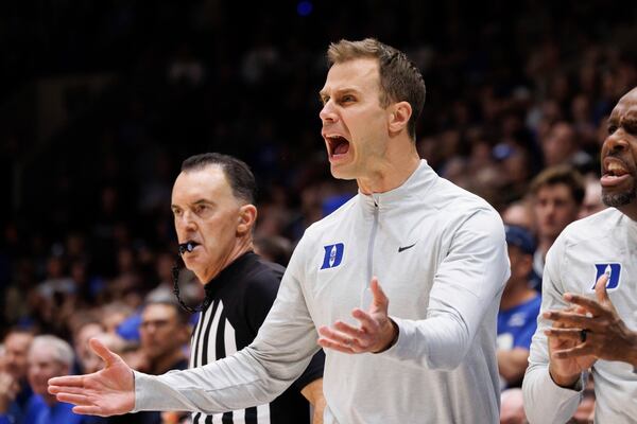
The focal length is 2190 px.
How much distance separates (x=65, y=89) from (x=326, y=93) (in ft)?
88.3

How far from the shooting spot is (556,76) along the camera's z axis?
1962cm

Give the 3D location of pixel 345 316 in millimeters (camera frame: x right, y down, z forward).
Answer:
(81, 312, 6535)

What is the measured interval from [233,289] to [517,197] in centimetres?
627

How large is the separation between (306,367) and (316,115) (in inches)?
709

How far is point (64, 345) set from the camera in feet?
46.5

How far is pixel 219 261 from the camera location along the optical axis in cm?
870

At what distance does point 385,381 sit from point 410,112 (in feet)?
3.03

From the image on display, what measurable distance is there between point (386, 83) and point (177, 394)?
116 centimetres

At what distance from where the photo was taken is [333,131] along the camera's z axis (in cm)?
675

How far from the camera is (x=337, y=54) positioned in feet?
22.6

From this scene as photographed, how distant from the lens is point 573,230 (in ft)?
22.3

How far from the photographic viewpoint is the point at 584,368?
632cm

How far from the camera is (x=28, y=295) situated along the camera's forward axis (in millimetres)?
23797

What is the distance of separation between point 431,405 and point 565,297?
91 cm

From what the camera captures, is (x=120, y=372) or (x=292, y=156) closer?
(x=120, y=372)

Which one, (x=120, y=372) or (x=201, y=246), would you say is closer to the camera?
(x=120, y=372)

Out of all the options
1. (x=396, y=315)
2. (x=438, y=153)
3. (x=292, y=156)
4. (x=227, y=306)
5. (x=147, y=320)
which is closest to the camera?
(x=396, y=315)

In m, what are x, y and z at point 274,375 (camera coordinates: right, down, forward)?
(-0.14, 0.53, 7.11)

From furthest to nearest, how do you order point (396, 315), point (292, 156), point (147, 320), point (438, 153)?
point (292, 156) > point (438, 153) > point (147, 320) > point (396, 315)

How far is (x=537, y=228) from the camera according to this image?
12891mm

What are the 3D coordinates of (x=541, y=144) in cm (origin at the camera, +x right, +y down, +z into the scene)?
(171, -52, 1678)

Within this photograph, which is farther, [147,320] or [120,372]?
[147,320]
